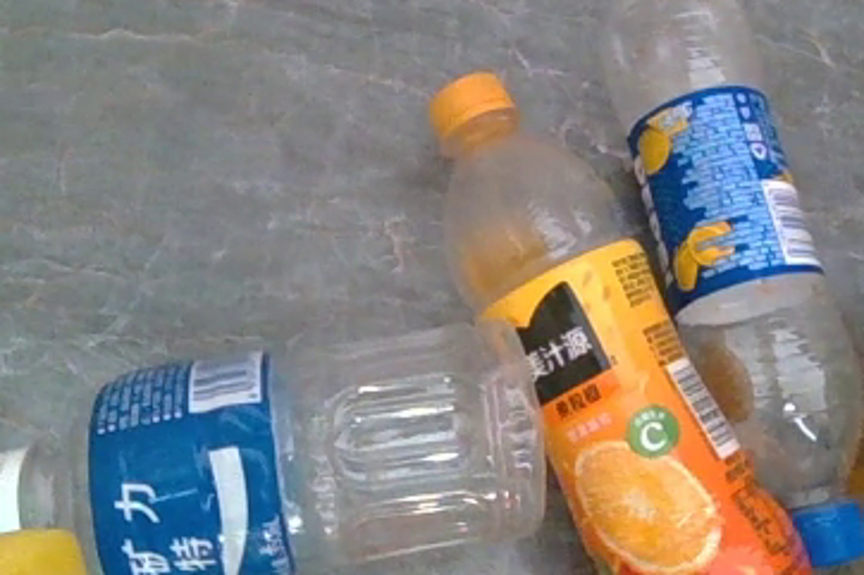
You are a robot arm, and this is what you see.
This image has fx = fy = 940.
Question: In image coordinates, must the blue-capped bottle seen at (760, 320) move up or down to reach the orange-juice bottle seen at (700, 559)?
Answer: down

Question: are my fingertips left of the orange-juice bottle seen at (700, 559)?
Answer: yes

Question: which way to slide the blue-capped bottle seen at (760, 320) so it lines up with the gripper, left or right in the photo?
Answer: left

